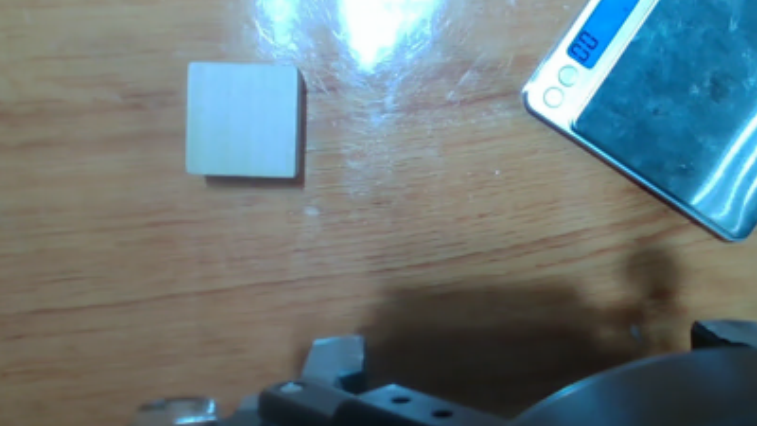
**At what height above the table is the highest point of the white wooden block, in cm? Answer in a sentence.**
Its top is 4.8 centimeters up.

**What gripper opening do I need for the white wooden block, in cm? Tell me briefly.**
Close to 5.0 centimeters.

